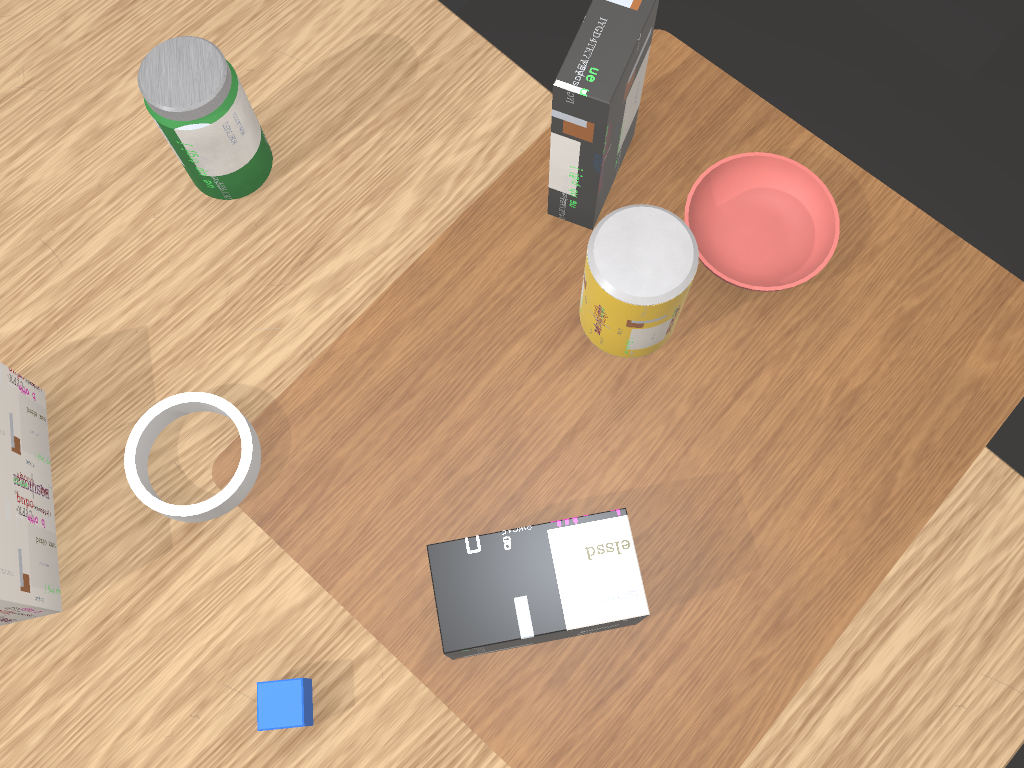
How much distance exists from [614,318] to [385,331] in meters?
0.18

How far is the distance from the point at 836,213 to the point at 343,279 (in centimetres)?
38.1

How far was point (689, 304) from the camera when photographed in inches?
29.48

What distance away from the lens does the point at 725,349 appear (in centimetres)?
73.7

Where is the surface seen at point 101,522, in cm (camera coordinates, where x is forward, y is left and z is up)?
(70.3, 29.6, -10.0)

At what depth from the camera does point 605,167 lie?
701mm

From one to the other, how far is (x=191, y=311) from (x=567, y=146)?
0.32 metres

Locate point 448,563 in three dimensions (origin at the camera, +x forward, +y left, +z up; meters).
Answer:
(0.609, 0.040, -0.112)

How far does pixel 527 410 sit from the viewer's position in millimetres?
724

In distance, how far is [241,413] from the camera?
0.71 metres

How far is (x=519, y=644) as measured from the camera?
642 mm

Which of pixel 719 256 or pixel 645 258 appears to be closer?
pixel 645 258

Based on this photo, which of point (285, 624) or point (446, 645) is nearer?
point (446, 645)

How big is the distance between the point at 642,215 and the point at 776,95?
1.04 meters

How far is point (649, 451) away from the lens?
2.339 ft

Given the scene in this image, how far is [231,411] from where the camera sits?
70.2 cm

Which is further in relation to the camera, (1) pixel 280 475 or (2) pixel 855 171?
(2) pixel 855 171
